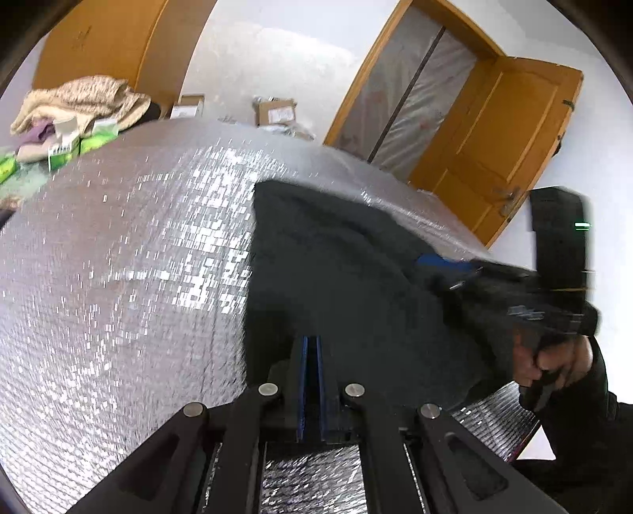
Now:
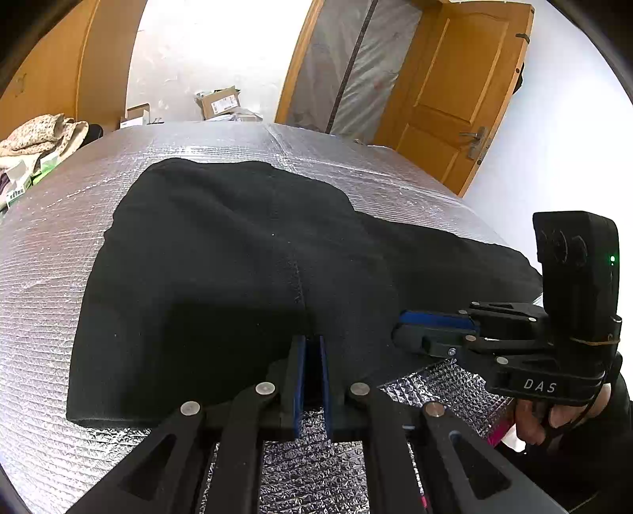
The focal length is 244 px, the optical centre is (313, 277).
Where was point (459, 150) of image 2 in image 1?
[492, 205]
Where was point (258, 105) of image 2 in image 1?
[311, 123]
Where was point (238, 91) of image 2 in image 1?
[295, 105]
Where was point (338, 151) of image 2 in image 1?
[399, 195]
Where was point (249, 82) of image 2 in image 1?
[307, 97]
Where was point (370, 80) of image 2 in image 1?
[418, 119]
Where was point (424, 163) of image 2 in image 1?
[456, 211]
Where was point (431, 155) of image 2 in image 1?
[464, 204]
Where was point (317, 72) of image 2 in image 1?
[370, 102]
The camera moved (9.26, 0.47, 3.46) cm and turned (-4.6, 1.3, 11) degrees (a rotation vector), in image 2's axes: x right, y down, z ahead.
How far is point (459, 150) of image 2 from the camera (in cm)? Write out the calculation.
Same point in image 1: (492, 205)
Lens distortion: too large to triangulate
Depth ≈ 91.0 cm
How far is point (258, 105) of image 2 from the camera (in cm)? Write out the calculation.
Same point in image 1: (311, 123)
Lens distortion: too large to triangulate
Depth ≈ 111.4 cm
